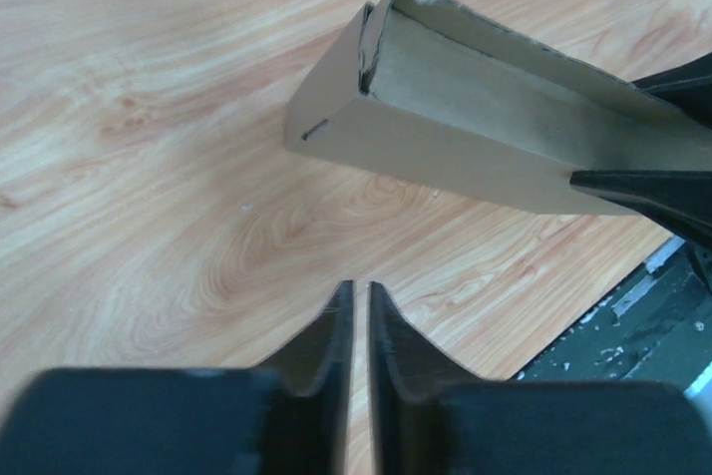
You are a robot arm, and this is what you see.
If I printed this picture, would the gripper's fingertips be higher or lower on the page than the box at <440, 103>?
Lower.
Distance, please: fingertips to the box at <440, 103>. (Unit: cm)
7.0 cm.
